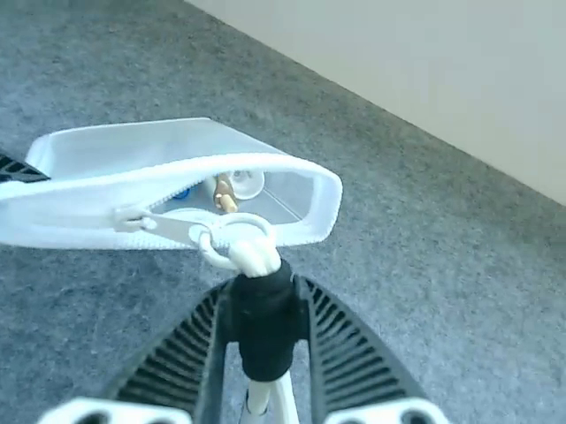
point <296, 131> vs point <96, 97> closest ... Point <96, 97>.
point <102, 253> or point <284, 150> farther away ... Point <284, 150>.
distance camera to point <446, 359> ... 293 millimetres.
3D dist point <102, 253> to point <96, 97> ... 144 millimetres.
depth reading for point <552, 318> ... 360 millimetres.
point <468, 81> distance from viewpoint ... 430 millimetres.
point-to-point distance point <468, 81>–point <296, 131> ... 197 millimetres.
